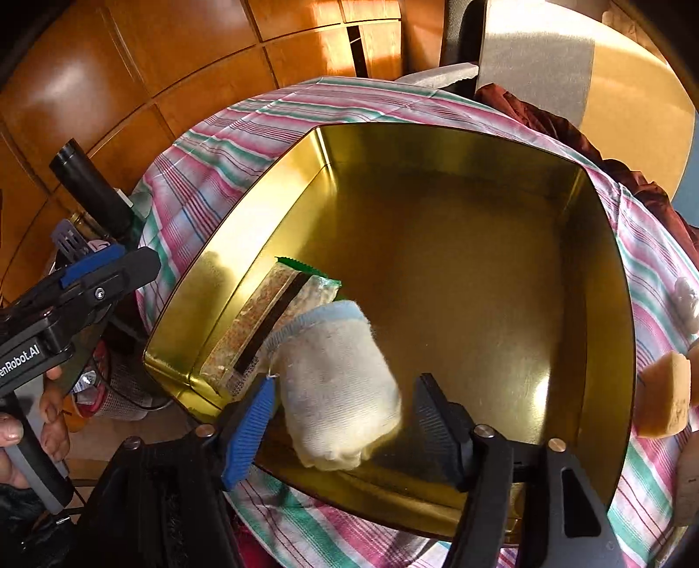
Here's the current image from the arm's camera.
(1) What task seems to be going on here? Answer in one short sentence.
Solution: Someone seems to be using hand-held grippers to put items into or take them out of a metal container.
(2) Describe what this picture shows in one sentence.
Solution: A gripper's two jaws reach over a gold-coloured metal tin holding a rolled-up white sock-like cloth and a clear packet, on a table with a striped cloth, while a hand holds another gripper at the left.
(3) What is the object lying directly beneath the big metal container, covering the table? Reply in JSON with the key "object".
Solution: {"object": "striped tablecloth"}
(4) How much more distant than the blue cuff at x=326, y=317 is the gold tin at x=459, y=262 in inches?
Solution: The gold tin at x=459, y=262 sits 2.1 in further back.
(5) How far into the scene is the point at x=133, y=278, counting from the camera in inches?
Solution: Depth: 4.0 in.
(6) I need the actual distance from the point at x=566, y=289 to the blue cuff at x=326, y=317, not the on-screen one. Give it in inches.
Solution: Straight line: 7.0 in.
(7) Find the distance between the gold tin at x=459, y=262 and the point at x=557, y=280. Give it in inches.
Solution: It comes to 3.2 in.
